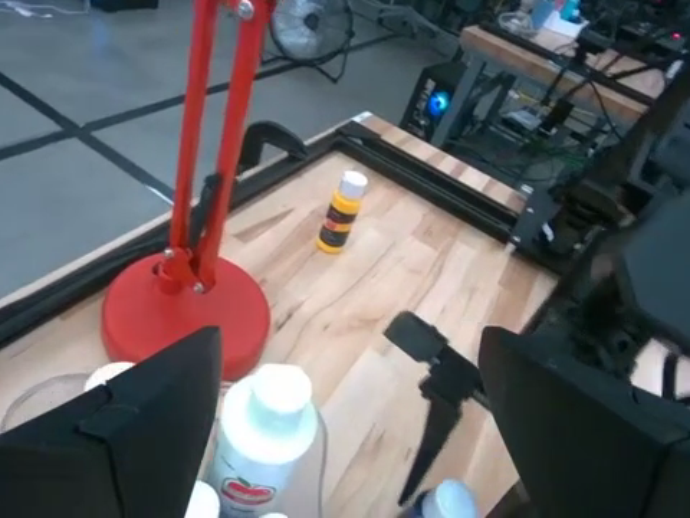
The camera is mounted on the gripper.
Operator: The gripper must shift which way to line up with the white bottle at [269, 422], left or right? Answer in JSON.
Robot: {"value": "left"}
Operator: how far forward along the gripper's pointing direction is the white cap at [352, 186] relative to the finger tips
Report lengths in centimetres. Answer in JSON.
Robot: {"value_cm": 40.9}
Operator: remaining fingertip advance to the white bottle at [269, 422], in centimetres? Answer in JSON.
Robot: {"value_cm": 7.9}
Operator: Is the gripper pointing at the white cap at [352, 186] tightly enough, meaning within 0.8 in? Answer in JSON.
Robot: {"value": false}
